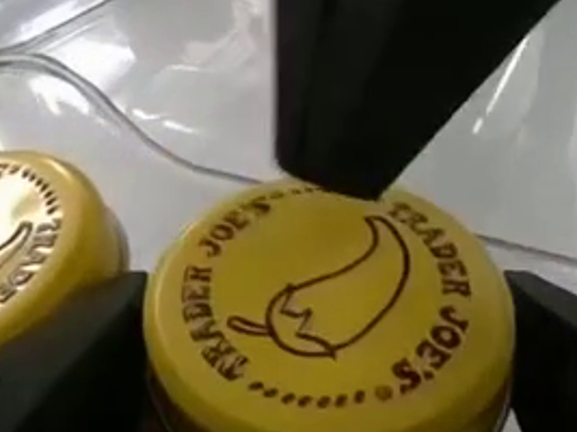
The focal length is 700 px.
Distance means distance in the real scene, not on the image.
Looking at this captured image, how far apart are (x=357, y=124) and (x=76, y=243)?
4.6 centimetres

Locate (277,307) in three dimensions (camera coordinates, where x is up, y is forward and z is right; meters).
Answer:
(-0.012, 0.092, -0.002)

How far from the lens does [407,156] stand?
3.76 inches

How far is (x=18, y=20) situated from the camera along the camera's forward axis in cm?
39.2

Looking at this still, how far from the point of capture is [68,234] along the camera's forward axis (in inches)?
4.12

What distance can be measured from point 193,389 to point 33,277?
31 mm

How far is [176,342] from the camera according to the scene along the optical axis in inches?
3.51

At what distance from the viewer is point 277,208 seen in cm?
10.4

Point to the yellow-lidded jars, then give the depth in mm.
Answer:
[327, 333], 89 mm

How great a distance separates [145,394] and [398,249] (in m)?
0.041

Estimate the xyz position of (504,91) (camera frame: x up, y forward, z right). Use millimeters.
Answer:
(57, 318, 98)

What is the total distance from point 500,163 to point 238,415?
8.95 inches

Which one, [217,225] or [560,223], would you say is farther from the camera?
[560,223]

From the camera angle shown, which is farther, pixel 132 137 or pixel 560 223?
pixel 132 137

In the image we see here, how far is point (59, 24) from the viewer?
387mm

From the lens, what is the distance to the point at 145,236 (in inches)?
10.64

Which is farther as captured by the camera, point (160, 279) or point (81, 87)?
point (81, 87)

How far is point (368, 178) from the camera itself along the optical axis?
0.308 ft
